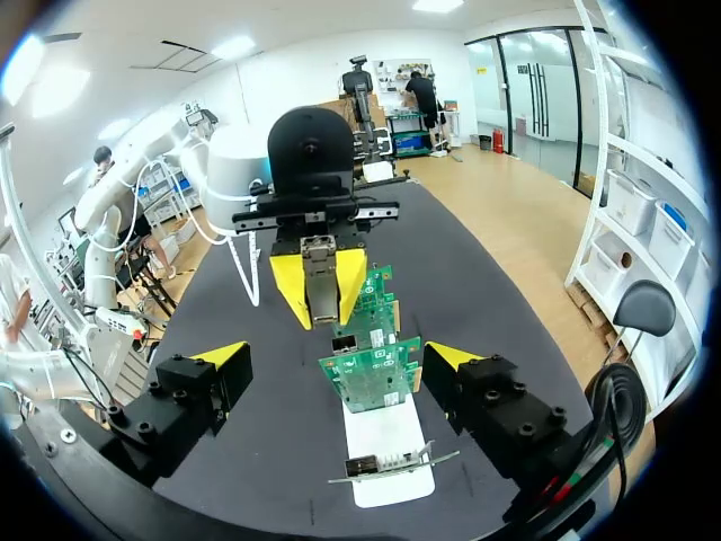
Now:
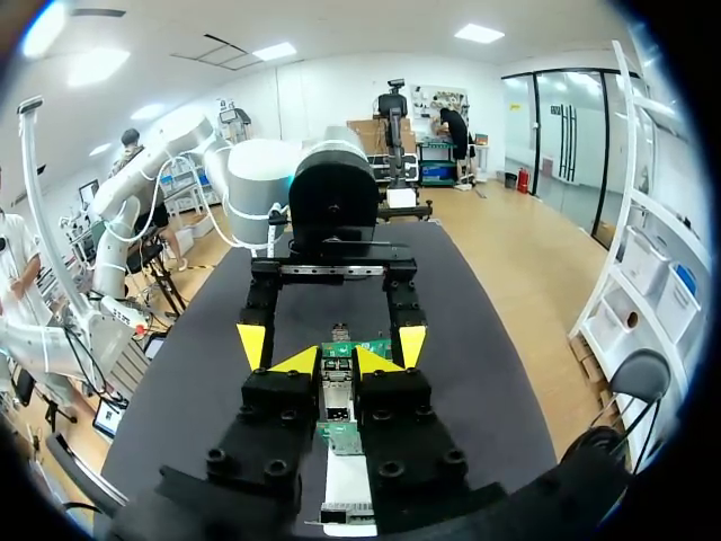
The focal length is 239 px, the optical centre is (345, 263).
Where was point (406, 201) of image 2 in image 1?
[382, 173]
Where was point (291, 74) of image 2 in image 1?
[252, 68]
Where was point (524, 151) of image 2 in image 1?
[495, 113]
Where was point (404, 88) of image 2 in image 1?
[367, 64]
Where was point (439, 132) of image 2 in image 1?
[408, 103]
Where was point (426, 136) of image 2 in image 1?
[395, 109]
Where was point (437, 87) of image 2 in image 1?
[401, 60]
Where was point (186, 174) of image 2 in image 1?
[161, 183]
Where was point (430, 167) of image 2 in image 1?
[403, 138]
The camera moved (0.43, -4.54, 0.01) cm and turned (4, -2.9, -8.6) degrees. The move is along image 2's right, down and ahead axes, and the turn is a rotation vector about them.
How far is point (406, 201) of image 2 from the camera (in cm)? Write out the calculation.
Same point in image 1: (382, 173)
Lens distortion: small
With the camera's turn undone = (382, 173) rotated by (-4, 2.9, 8.6) degrees = (405, 198)
Parallax in y = 198 − 201 = -3 px, too small to triangulate
Depth ≈ 232.7 cm
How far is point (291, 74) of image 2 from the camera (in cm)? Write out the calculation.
Same point in image 1: (252, 68)
Lens distortion: too large to triangulate
Depth ≈ 300.7 cm
